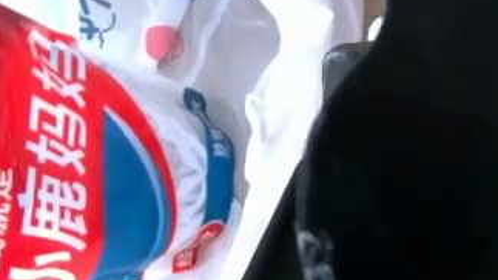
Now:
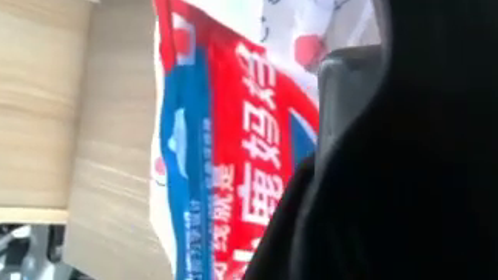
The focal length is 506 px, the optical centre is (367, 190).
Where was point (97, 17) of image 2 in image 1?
out of view
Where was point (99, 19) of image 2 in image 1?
out of view
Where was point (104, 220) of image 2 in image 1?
out of view
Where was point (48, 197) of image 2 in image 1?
out of view
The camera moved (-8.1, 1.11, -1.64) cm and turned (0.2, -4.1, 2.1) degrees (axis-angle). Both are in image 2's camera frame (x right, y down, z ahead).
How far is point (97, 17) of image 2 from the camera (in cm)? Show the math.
In image 1: out of view, so can't triangulate
Depth by eye ≈ 60.4 cm
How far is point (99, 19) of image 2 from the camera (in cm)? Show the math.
In image 1: out of view, so can't triangulate
Depth by eye ≈ 60.2 cm
